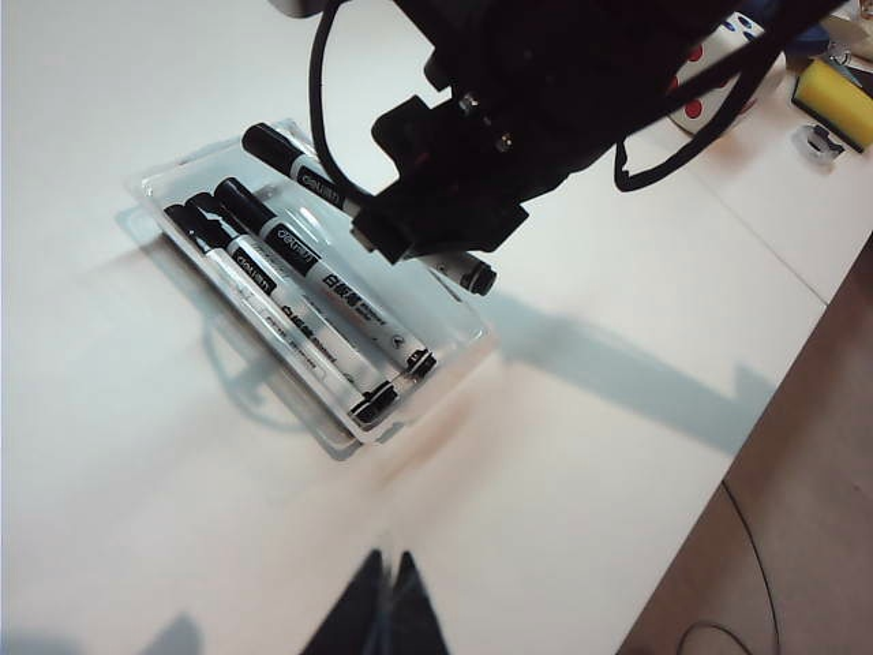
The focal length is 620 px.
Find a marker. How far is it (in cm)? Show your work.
Pixel: (317, 273)
Edges: (215, 189), (424, 375)
Size in the image = sqrt((424 - 215)^2 + (375 - 189)^2) = 280 px
Actual size ≈ 14.4 cm
Distance = focal length * actual size / size in the image = 620 * 14.4 / 280 = 31.9 cm
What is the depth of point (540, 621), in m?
0.291
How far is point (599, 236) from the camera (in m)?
0.455
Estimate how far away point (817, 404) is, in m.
1.632
